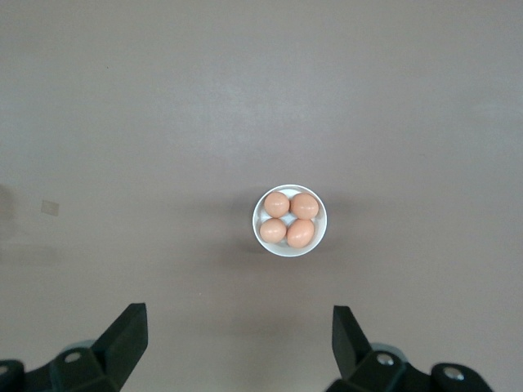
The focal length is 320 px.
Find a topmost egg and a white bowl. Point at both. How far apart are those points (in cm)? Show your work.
Topmost egg: pixel (304, 204), depth ~ 50.5 cm
White bowl: pixel (282, 249), depth ~ 52.7 cm
Offset across the image ~ 8.2 cm
Depth offset = 52.7 - 50.5 = 2.2 cm
Straight-line distance = sqrt(offset across the image**2 + depth offset**2) = sqrt(8.2**2 + 2.2**2) = 8.5 cm
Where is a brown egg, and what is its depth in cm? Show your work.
Position in the image: (300, 233)
Edges: (300, 220), (300, 247)
Apparent size = 247 - 220 = 27 px
Actual size ~ 4.5 cm
Distance = focal length * actual size / apparent size = 320 * 4.5 / 27 = 53.3 cm
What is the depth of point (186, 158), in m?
0.540
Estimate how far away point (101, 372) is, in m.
0.106
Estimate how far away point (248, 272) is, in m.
0.572
